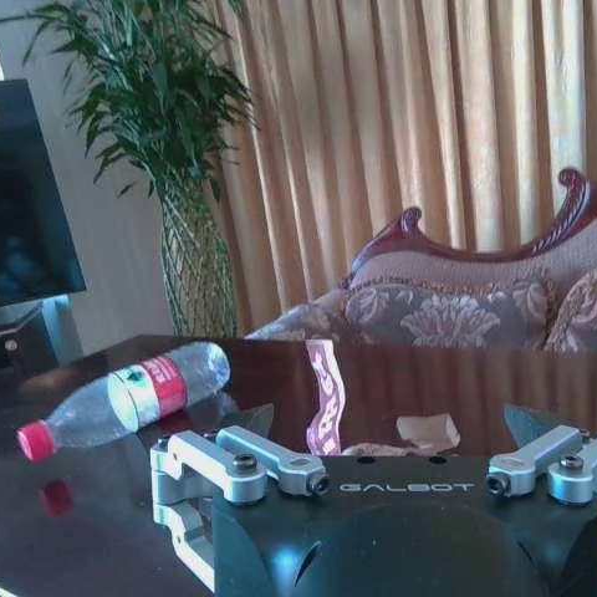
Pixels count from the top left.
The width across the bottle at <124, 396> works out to 6.3 centimeters.
